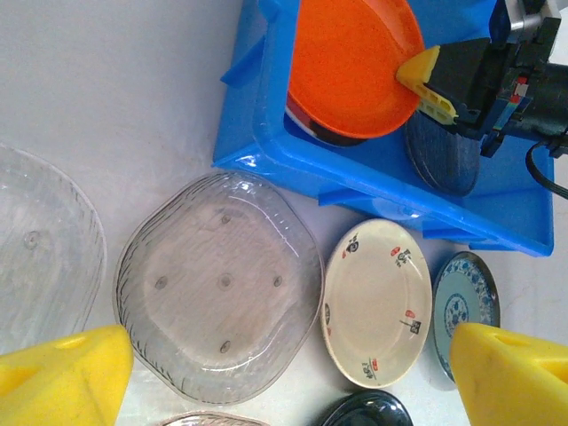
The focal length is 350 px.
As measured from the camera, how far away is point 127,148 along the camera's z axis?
0.220 meters

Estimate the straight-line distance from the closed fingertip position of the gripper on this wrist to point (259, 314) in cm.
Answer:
17.5

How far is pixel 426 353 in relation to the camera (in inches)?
14.86

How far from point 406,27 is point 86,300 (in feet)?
1.066

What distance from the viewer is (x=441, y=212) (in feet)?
0.809

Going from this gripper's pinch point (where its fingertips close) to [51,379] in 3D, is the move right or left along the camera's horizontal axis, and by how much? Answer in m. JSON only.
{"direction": "left", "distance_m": 0.046}

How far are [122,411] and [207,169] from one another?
0.528ft

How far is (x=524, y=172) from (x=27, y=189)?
45.7cm

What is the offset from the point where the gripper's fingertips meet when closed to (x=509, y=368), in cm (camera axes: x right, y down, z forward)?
(4.4, -0.3, -2.3)

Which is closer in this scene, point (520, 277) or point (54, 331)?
point (54, 331)

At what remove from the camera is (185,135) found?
0.243m

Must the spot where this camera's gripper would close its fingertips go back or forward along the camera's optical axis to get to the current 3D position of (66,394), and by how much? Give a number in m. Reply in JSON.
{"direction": "back", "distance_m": 0.024}

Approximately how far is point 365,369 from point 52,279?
0.255 m

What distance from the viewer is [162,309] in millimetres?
224

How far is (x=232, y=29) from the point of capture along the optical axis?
27.3 cm

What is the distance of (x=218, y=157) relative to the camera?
9.42 inches

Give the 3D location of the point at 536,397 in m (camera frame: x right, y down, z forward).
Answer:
(0.046, 0.034, 0.063)

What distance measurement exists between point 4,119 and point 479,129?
0.320 metres

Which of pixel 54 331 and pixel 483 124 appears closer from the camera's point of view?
pixel 54 331

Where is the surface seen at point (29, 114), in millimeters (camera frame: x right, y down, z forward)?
(-142, -55, 192)

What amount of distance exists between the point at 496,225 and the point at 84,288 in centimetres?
31.1

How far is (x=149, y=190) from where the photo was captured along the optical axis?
226mm

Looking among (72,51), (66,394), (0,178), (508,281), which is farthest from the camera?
(508,281)

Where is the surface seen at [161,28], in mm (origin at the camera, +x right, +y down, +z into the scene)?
(-85, -127, 240)

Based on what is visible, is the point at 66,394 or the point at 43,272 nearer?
the point at 66,394

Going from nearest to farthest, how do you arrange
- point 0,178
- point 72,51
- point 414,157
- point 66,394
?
point 66,394 → point 0,178 → point 72,51 → point 414,157

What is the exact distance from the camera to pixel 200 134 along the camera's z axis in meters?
0.249
